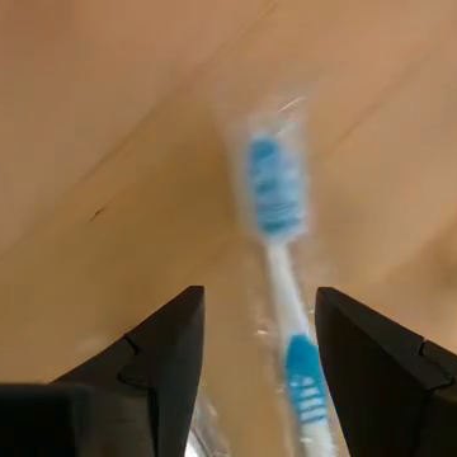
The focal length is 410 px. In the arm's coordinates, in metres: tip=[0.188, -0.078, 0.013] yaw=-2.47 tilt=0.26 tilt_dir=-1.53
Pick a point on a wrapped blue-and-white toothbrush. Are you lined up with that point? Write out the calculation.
Wrapped blue-and-white toothbrush: at (274, 241)
Going straight down, the gripper lands at: (239, 278)
Gap right in the image ≈ 0.012 m
Gap up in the image ≈ 0.012 m
Image right, in the arm's axes = (cos(yaw), sin(yaw)) = (cos(-2.47), sin(-2.47)) = (-0.783, -0.622)
Image up, in the arm's axes = (-sin(yaw), cos(yaw)) = (0.622, -0.783)
Move = gap right × image right + gap up × image up = 0.012 × (-0.783, -0.622) + 0.012 × (0.622, -0.783) = (-0.002, -0.017) m
Goal = tip + move = (0.188, -0.078) + (-0.002, -0.017) = (0.186, -0.095) m
Length of the move = √((-0.002)² + (-0.017)²) = 0.017 m
Lined up (within 0.02 m)? 0.017 < 0.02, so yes
